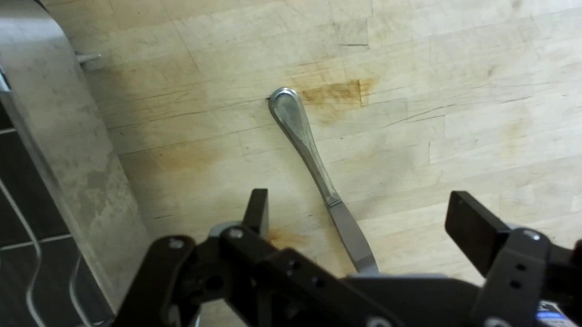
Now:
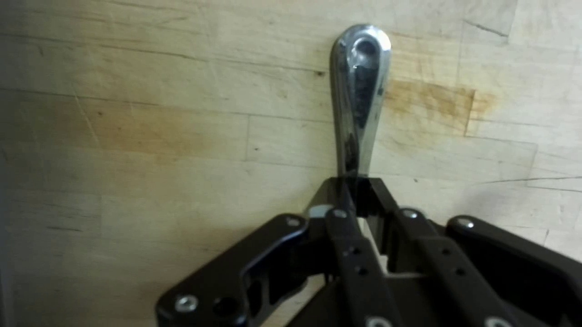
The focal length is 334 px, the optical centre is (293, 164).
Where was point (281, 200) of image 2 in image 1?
[270, 170]
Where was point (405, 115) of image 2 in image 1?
[323, 105]
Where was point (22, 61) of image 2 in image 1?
[114, 141]
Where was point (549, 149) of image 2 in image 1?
[414, 98]
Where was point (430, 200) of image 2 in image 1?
[353, 146]
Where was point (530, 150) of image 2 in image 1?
[403, 102]
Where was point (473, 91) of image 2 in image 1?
[357, 80]
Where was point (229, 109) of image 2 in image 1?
[226, 132]
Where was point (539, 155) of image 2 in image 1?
[409, 103]
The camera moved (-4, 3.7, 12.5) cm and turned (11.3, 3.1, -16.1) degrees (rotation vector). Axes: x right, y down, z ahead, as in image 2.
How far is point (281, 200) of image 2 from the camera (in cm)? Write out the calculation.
Match in image 1: (270, 170)
Lens distortion: small
With the camera's turn undone = (270, 170) rotated by (-11.3, -3.1, 16.1) degrees = (241, 227)
Disparity in x = 241 − 281 = -40 px
Pixels from centre = 241 − 293 = -52 px
Depth = (focal length × move right − pixels from centre × move ahead) ÷ disparity = (334 × (-4) − (-52) × 12.5) ÷ (-40) = (-1336 − (-650)) ÷ (-40) = -686 ÷ (-40) = 17.1 cm
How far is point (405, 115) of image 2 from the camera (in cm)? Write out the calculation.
Match in image 1: (323, 105)
Lens distortion: small
With the camera's turn undone = (323, 105) rotated by (-11.3, -3.1, 16.1) degrees = (311, 179)
Disparity in x = 311 − 405 = -94 px
Pixels from centre = 311 − 293 = 18 px
Depth = (focal length × move right − pixels from centre × move ahead) ÷ disparity = (334 × (-4) − 18 × 12.5) ÷ (-94) = (-1336 − 225) ÷ (-94) = -1561 ÷ (-94) = 16.6 cm
